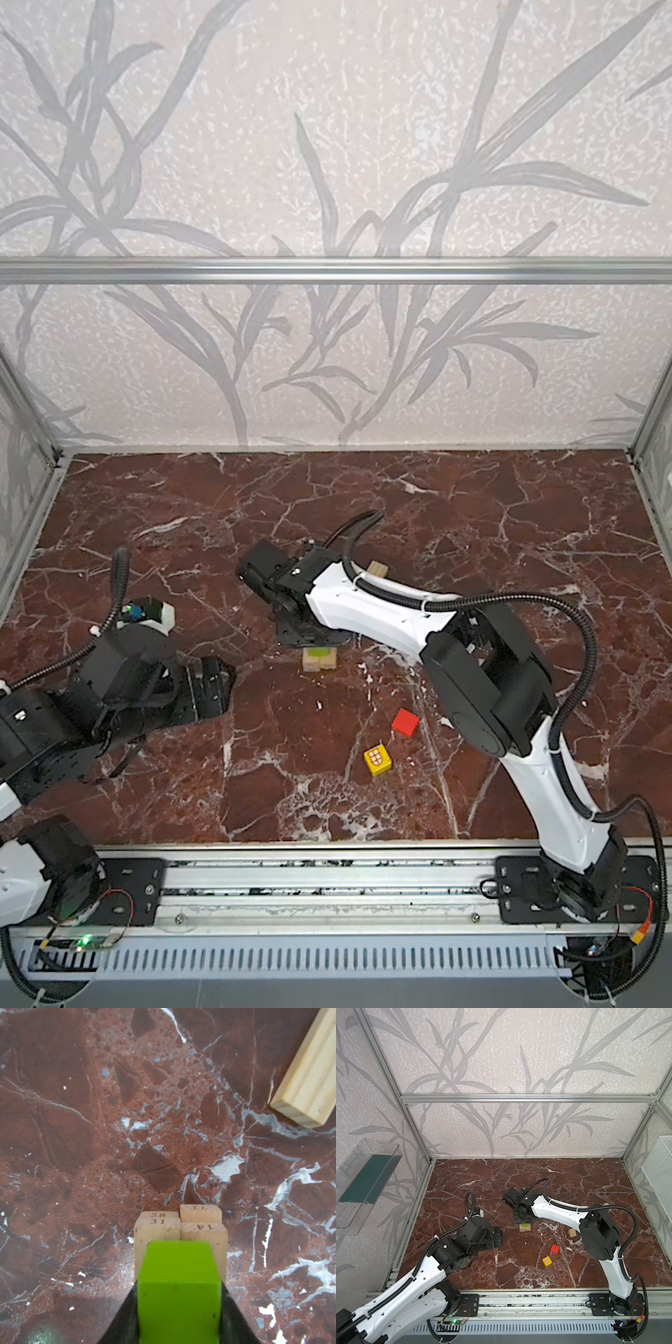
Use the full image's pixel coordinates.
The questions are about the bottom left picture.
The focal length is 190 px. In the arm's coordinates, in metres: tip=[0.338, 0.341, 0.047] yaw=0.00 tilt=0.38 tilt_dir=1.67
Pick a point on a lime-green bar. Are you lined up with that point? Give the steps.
Lime-green bar: at (179, 1284)
Where the gripper would land: (174, 1285)
Error right in the image ≈ 0.003 m
Error up in the image ≈ 0.017 m
Image right, in the arm's axes = (cos(yaw), sin(yaw)) = (cos(0.00), sin(0.00)) = (1.000, 0.000)
Image up, in the arm's axes = (-sin(yaw), cos(yaw)) = (0.000, 1.000)
Move = error right × image right + error up × image up = 0.003 × (1.000, 0.000) + 0.017 × (0.000, 1.000) = (0.003, 0.017) m
New position = tip + move = (0.338, 0.341) + (0.003, 0.017) = (0.341, 0.358) m
Distance to move = √(0.003² + 0.017²) = 0.017 m
Lined up (within 0.02 m)? 0.017 < 0.02, so yes
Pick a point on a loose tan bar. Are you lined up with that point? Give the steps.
Loose tan bar: at (325, 1066)
Where the gripper would land: (174, 1285)
Error right in the image ≈ 0.084 m
Error up in the image ≈ 0.106 m
Image right, in the arm's axes = (cos(yaw), sin(yaw)) = (cos(0.00), sin(0.00)) = (1.000, 0.000)
Image up, in the arm's axes = (-sin(yaw), cos(yaw)) = (0.000, 1.000)
Move = error right × image right + error up × image up = 0.084 × (1.000, 0.000) + 0.106 × (0.000, 1.000) = (0.084, 0.106) m
New position = tip + move = (0.338, 0.341) + (0.084, 0.106) = (0.422, 0.447) m
Distance to move = √(0.084² + 0.106²) = 0.135 m
Lined up (within 0.02 m)? 0.135 ≥ 0.02, so no
